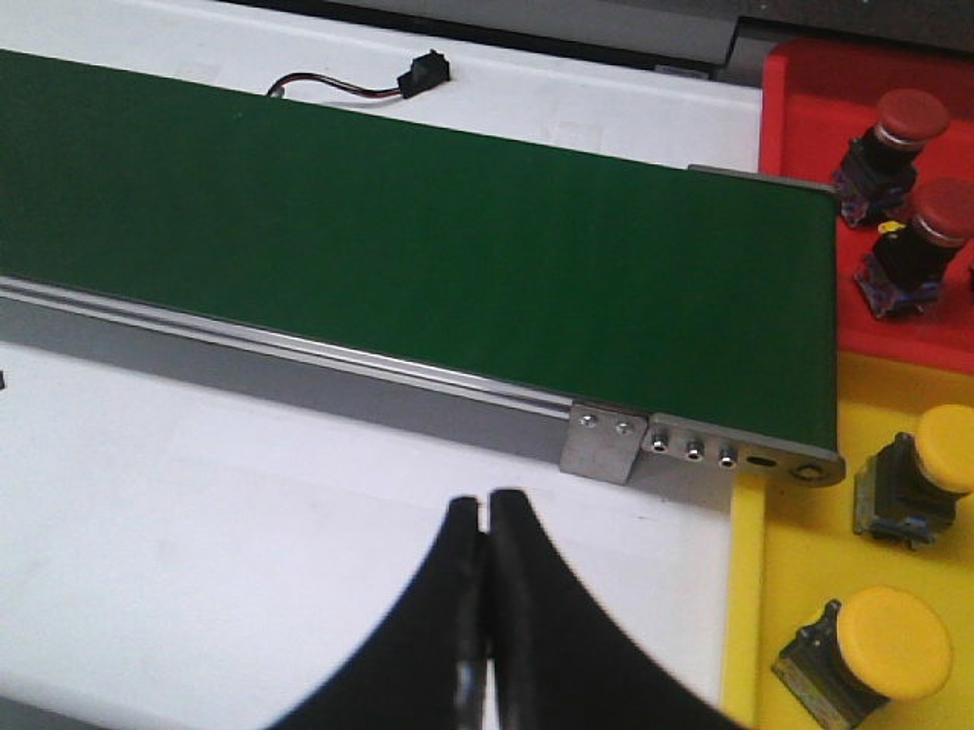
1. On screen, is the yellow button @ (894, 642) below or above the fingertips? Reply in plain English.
The yellow button @ (894, 642) appears below the fingertips in the camera image.
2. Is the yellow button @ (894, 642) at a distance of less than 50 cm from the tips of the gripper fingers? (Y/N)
Y.
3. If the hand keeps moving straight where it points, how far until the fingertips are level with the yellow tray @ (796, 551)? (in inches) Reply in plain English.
Only counting the approach direction, the yellow tray @ (796, 551) is forward of the fingertip plane by 8 in.
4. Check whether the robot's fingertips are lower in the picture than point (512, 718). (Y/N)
N.
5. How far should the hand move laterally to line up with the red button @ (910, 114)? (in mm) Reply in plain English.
The left-right offset of the red button @ (910, 114) with respect to the end effector is 224 mm right.
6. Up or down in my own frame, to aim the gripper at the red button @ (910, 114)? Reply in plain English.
In the gripper's own frame, pointing straight at the red button @ (910, 114) requires the gripper to move up.
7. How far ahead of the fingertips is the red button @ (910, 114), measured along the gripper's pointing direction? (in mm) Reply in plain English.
The axial distance from the jaws to the red button @ (910, 114) is 327 mm.
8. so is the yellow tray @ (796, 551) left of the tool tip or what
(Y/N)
N.
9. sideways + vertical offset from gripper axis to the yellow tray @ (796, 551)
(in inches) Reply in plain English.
The alignment correction needed for the yellow tray @ (796, 551) in the gripper frame is 6 in right and 6 in down.
